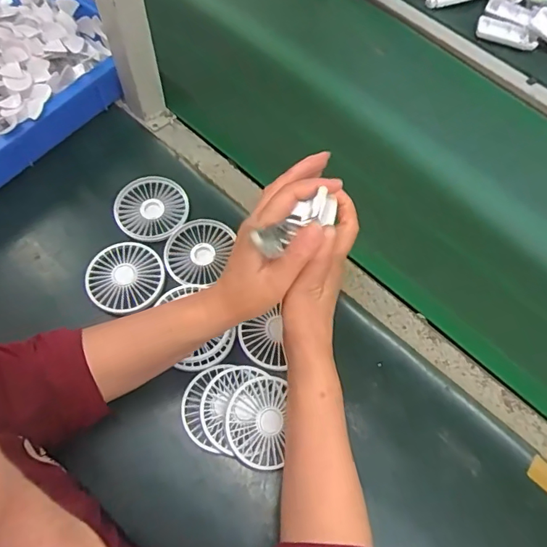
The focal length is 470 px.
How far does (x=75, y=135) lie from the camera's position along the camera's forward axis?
25.65 inches

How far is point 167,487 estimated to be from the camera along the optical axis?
0.481 metres

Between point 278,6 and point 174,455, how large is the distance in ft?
2.383

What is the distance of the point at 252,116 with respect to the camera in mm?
692

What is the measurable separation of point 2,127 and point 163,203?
20.2 centimetres

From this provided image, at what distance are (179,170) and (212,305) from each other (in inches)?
11.08

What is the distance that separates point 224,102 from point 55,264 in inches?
13.03

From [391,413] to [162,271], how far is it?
0.304 metres

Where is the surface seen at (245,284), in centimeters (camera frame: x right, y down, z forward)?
(-2.3, 0.9, 39.1)

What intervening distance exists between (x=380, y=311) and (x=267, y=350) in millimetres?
140

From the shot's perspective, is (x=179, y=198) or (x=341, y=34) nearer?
(x=179, y=198)

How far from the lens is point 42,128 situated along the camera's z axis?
1.926 ft

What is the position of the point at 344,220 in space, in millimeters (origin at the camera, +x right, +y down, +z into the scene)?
(64, -49, 429)

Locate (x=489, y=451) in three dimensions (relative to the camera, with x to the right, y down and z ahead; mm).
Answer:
(224, 184, 488)

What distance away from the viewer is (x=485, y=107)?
0.674 meters

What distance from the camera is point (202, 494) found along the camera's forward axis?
476 mm

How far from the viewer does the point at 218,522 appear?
0.468 meters

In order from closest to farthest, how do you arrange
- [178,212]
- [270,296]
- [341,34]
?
[270,296] → [178,212] → [341,34]

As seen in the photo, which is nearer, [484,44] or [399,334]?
[399,334]

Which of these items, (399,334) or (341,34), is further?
(341,34)

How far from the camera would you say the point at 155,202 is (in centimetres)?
60.0

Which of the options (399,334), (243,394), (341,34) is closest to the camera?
(243,394)

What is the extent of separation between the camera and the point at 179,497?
47.6 centimetres
